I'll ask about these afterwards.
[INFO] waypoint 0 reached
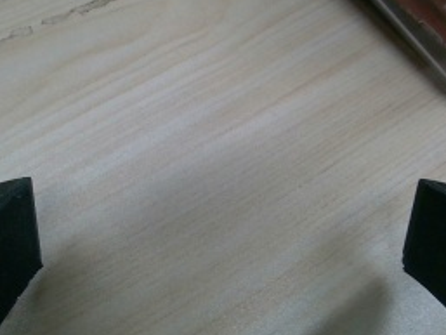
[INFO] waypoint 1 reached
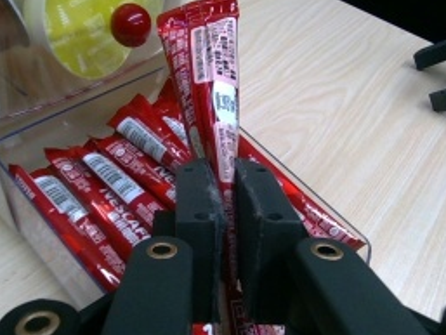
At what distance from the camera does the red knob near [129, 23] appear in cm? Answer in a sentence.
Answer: It's 14.9 cm away.
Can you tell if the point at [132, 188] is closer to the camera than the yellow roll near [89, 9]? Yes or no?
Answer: No.
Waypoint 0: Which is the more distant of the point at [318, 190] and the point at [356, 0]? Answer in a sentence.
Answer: My answer is the point at [356, 0].
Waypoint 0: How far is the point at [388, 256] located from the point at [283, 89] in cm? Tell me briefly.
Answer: ~6.1 cm
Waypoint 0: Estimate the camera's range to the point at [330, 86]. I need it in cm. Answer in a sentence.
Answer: It's about 13.4 cm away.
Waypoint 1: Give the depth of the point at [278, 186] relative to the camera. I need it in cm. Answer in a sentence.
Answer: The point at [278, 186] sits about 9.1 cm away.
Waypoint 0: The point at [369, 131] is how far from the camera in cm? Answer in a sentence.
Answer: Its depth is about 12.7 cm.
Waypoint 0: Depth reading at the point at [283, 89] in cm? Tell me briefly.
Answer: Close to 13.1 cm.
